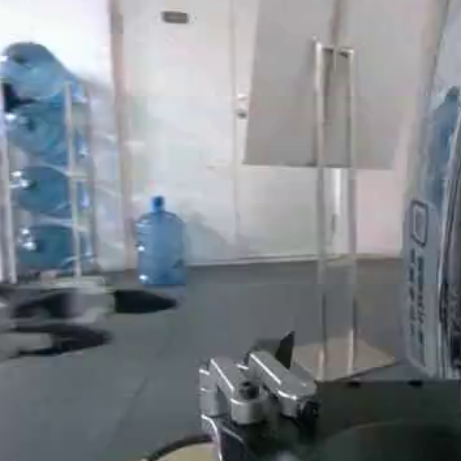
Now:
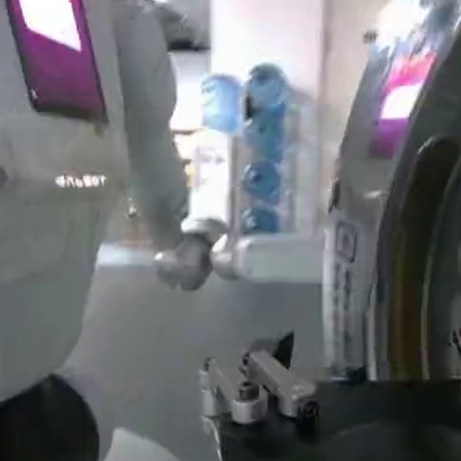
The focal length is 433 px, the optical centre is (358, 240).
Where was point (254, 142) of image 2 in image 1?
[23, 142]
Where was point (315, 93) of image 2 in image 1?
[108, 80]
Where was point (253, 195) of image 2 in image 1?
[30, 209]
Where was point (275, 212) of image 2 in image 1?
[66, 229]
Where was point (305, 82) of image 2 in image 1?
[90, 67]
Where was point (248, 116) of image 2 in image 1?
[8, 109]
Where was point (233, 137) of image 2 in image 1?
out of view
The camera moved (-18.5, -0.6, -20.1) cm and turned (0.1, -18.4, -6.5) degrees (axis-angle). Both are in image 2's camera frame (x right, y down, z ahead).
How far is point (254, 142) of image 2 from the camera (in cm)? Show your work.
In image 1: (23, 142)
Lens distortion: too large to triangulate
Estimated depth ≈ 269.7 cm
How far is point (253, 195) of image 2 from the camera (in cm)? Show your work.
In image 1: (30, 209)
Lens distortion: too large to triangulate
Estimated depth ≈ 271.6 cm
